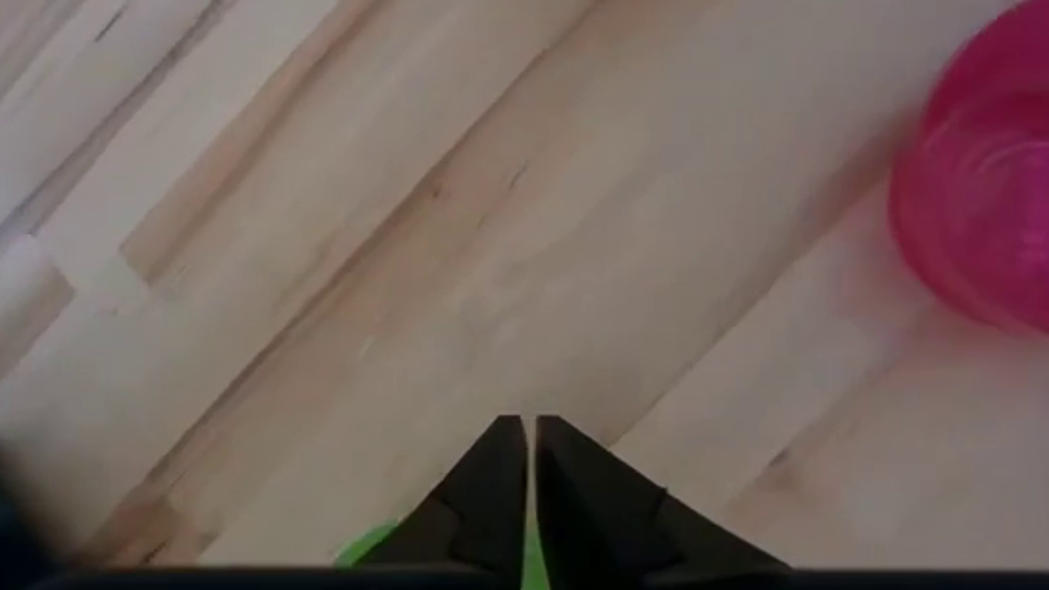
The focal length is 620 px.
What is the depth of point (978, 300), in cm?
22.8
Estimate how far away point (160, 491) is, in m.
0.294
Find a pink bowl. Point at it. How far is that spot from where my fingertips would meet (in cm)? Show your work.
Where the fingertips would meet: at (536, 449), depth ≈ 11.0 cm
Pink bowl: at (988, 202), depth ≈ 23.6 cm
Forward = object depth − fingertip depth = 23.6 − 11.0 = 12.6 cm
Right of the fingertips ≈ 18.5 cm
Down from the fingertips ≈ -7.2 cm
Total distance = √(forward² + right² + down²) = √(12.6² + 18.5² + (-7.2)²) = 23.5 cm
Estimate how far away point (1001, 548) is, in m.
0.233
